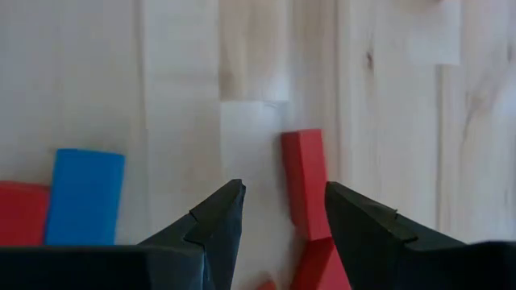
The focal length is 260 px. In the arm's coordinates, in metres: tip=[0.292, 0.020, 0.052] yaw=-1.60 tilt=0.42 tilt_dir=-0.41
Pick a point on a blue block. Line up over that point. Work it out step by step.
Blue block: pixel (85, 196)
Where the gripper would land: (262, 179)
Gap right in the picture: about -0.097 m
Gap up in the picture: about -0.007 m
Picture right, in the arm's axes = (cos(yaw), sin(yaw)) = (cos(-1.60), sin(-1.60)) = (-0.029, -1.000)
Picture up, in the arm's axes = (-sin(yaw), cos(yaw)) = (1.000, -0.029)
Move = gap right * picture right + gap up * picture up = -0.097 * (-0.029, -1.000) + (-0.007) * (1.000, -0.029) = (-0.004, 0.097) m
Target = tip + move = (0.292, 0.020) + (-0.004, 0.097) = (0.288, 0.117) m
Length of the move = sqrt((-0.004)^2 + 0.097^2) = 0.097 m
Lined up already (within 0.02 m)? 0.097 >= 0.02, so no
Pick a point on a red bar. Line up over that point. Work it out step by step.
Red bar: pixel (304, 181)
Where the gripper would land: (262, 179)
Gap right in the picture: about 0.019 m
Gap up in the picture: about 0.001 m
Picture right, in the arm's axes = (cos(yaw), sin(yaw)) = (cos(-1.60), sin(-1.60)) = (-0.029, -1.000)
Picture up, in the arm's axes = (-sin(yaw), cos(yaw)) = (1.000, -0.029)
Move = gap right * picture right + gap up * picture up = 0.019 * (-0.029, -1.000) + 0.001 * (1.000, -0.029) = (0.000, -0.019) m
Target = tip + move = (0.292, 0.020) + (0.000, -0.019) = (0.292, 0.001) m
Length of the move = sqrt(0.000^2 + (-0.019)^2) = 0.019 m
Lined up already (within 0.02 m)? 0.019 < 0.02, so yes
